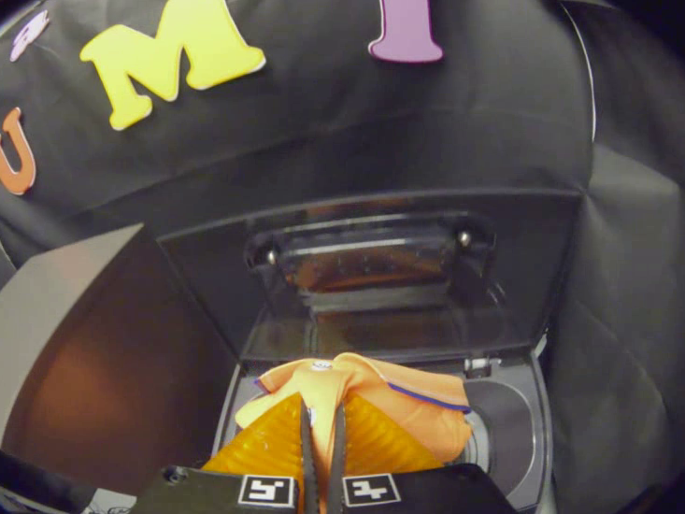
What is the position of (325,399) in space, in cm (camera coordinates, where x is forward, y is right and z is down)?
(12.5, -0.7, 7.6)

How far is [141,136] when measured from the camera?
18.73 inches

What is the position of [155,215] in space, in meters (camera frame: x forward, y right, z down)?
(0.614, -0.443, -0.122)

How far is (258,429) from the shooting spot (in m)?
0.099

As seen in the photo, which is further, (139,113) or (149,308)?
(139,113)

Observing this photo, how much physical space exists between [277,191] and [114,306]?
430mm

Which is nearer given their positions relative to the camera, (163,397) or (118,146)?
(163,397)

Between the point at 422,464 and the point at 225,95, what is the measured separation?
614 millimetres

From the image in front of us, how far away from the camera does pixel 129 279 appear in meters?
0.273

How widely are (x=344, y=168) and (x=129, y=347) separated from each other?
19.92 inches

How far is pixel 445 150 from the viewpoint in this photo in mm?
545

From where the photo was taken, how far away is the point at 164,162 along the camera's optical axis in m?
0.526

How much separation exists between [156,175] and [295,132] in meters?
0.324

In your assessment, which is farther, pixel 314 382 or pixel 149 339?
pixel 149 339

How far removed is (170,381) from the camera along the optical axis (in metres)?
0.293

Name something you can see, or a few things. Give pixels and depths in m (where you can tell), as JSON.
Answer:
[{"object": "washing machine lid", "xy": [374, 262]}, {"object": "black booth wall", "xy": [327, 121], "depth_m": 0.505}, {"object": "orange clothes", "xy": [374, 392]}, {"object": "brown flat panel", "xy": [93, 374], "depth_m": 0.184}]

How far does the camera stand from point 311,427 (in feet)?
0.353

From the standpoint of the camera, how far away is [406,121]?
51.1 centimetres
